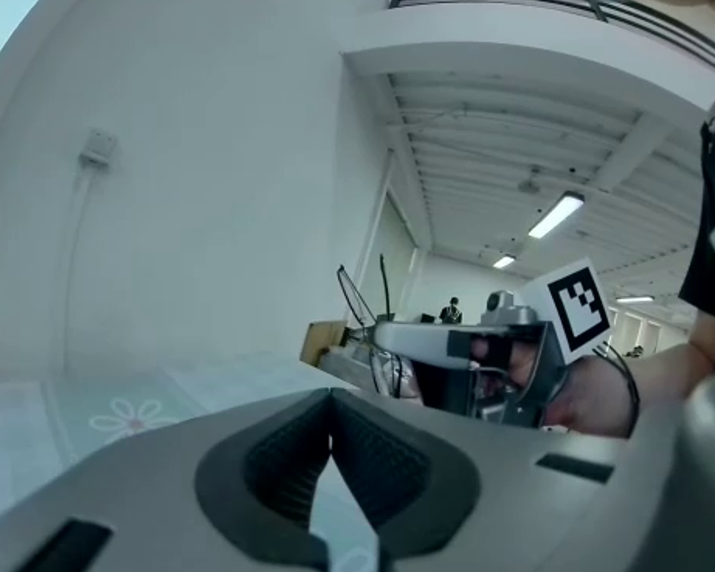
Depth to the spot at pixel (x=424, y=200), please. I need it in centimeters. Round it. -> Roughly 349 centimeters
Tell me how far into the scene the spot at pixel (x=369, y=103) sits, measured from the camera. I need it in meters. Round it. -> Roughly 1.53 meters
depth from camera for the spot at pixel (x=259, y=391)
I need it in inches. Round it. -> Roughly 21 inches
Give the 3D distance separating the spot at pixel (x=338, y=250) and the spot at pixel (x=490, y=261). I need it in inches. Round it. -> Roughly 164 inches
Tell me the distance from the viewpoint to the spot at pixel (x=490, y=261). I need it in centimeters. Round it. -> Roughly 464 centimeters
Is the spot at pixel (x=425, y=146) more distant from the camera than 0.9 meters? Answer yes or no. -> Yes
